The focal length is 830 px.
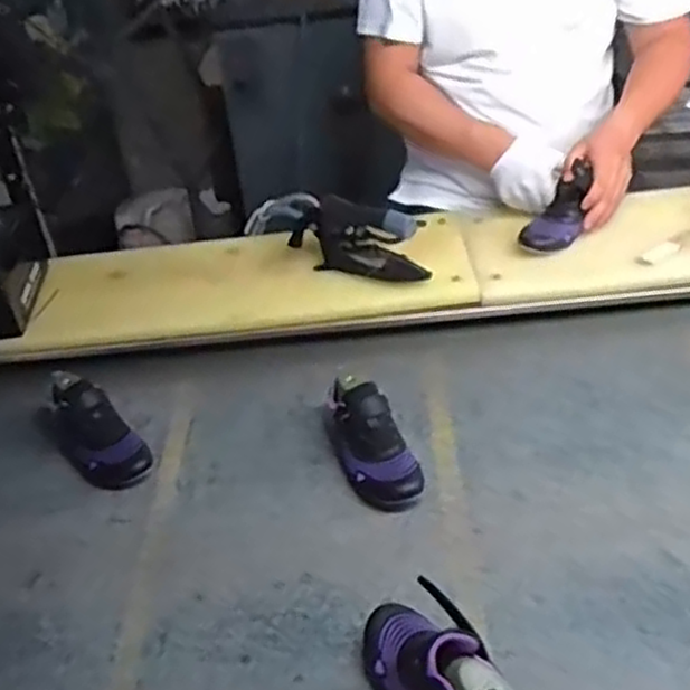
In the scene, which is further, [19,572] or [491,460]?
[491,460]

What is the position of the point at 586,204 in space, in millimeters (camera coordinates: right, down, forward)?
(357, -205, 1270)

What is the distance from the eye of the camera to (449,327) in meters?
1.210

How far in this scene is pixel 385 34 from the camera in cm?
141.8

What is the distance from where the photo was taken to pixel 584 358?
3.731 ft

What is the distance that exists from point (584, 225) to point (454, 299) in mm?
241

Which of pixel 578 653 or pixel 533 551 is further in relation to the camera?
pixel 533 551

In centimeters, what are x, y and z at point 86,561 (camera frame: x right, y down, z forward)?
(-29.2, 24.6, 90.2)

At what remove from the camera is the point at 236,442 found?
1039mm

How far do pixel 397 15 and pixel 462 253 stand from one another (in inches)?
16.70

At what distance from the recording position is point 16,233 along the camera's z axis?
55.37 inches

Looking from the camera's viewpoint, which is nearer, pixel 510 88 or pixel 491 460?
pixel 491 460

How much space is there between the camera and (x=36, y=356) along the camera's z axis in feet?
3.996

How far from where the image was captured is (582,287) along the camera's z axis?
3.982ft

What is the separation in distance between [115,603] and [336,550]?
24.2cm

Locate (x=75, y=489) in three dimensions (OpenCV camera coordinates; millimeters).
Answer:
(-332, 178, 988)

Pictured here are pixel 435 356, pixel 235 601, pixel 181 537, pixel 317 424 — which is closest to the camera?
pixel 235 601

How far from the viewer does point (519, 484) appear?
37.38 inches

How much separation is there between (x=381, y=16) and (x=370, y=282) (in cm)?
47.4

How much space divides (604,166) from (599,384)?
0.370 meters

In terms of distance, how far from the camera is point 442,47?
1.421m

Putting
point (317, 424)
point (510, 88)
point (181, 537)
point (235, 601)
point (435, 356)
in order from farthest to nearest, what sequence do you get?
point (510, 88) → point (435, 356) → point (317, 424) → point (181, 537) → point (235, 601)

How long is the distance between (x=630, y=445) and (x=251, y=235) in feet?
2.343
